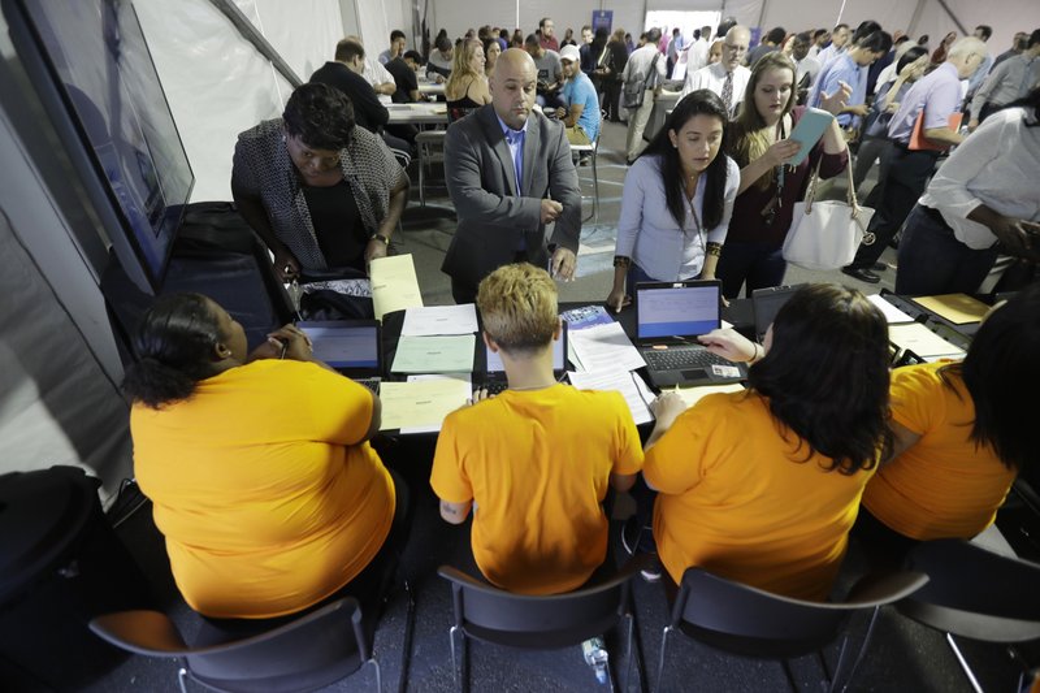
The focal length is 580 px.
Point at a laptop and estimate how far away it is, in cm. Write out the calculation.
Location: (681, 333)
Opposite edges: (661, 282), (702, 384)
Apparent size = √((702 - 661)² + (384 - 282)²) = 110 px
Actual size ≈ 37.3 cm
Distance = focal length · actual size / apparent size = 580 · 37.3 / 110 = 196.7 cm
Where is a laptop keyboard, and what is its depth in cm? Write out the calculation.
Location: (681, 359)
Opposite edges: (644, 358), (732, 364)
Apparent size = √((732 - 644)² + (364 - 358)²) = 88 px
Actual size ≈ 29.7 cm
Distance = focal length · actual size / apparent size = 580 · 29.7 / 88 = 195.8 cm
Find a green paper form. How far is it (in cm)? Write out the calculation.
Location: (434, 354)
Opposite edges: (394, 358), (472, 351)
Apparent size = √((472 - 394)² + (358 - 351)²) = 78 px
Actual size ≈ 26.4 cm
Distance = focal length · actual size / apparent size = 580 · 26.4 / 78 = 196.3 cm
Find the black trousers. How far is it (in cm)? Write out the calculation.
Location: (895, 200)
Opposite edges: (859, 268), (921, 151)
Apparent size = √((921 - 859)² + (268 - 151)²) = 132 px
Actual size ≈ 84.6 cm
Distance = focal length · actual size / apparent size = 580 · 84.6 / 132 = 371.7 cm
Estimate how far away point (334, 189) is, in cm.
221.6
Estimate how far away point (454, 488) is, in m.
1.367
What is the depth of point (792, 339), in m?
1.214
